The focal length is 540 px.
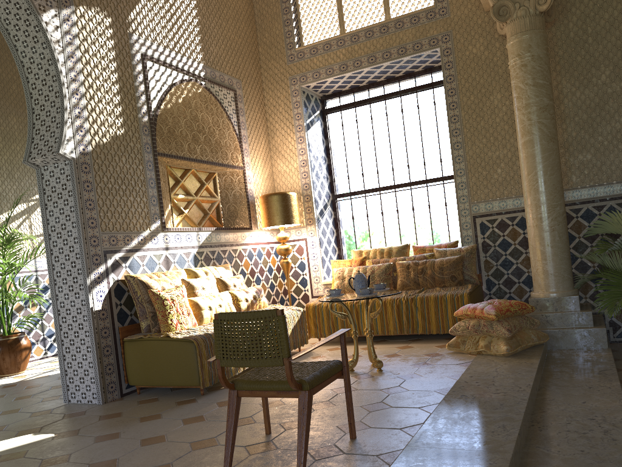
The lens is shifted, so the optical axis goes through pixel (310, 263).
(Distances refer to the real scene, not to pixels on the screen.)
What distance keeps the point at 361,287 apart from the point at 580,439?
3228 mm

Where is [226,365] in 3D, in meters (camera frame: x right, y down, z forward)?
(-0.64, 0.77, 4.10)

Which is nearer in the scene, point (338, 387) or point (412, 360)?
point (338, 387)

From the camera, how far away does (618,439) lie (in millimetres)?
4333

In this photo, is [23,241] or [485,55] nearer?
[485,55]

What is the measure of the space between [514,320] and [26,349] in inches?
336

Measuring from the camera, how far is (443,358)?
7203mm

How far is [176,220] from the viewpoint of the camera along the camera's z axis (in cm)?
880

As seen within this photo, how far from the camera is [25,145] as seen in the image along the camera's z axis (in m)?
11.8

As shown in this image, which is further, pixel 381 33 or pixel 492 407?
pixel 381 33

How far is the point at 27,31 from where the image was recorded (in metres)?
6.65

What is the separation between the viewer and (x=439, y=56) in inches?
392

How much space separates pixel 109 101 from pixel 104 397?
13.0 ft

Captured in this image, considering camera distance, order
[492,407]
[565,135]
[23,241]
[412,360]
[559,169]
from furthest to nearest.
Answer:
[23,241], [565,135], [559,169], [412,360], [492,407]

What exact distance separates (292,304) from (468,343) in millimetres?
4627

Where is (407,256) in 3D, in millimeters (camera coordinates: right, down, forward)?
(1766, -133, 9865)

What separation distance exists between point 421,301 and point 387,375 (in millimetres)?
2290

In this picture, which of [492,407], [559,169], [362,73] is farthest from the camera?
[362,73]

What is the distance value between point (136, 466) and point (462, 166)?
289 inches

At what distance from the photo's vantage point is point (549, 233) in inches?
318

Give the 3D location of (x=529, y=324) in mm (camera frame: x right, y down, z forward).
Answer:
(2961, 824, 7293)

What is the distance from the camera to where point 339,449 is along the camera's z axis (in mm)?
4300

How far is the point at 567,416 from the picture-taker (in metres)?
4.98
